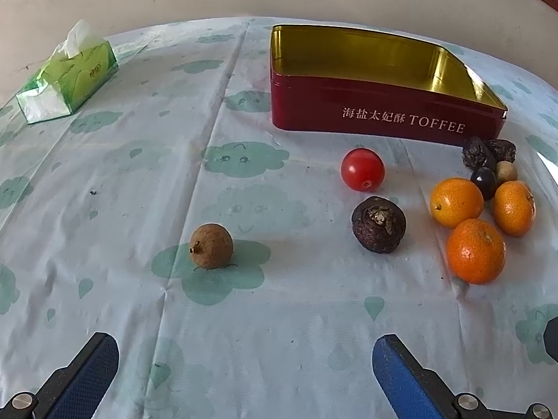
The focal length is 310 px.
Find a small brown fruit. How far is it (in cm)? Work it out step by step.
Pixel: (211, 242)
Edges: (188, 246), (233, 246)
Apparent size = 233 - 188 = 45 px
Real size ≈ 2.4 cm
Distance = focal length · real size / apparent size = 310 · 2.4 / 45 = 16.5 cm
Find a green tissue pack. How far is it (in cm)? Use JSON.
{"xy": [78, 67], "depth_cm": 30.6}
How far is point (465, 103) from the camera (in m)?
0.19
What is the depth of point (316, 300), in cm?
16.1
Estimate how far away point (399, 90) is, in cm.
19.6
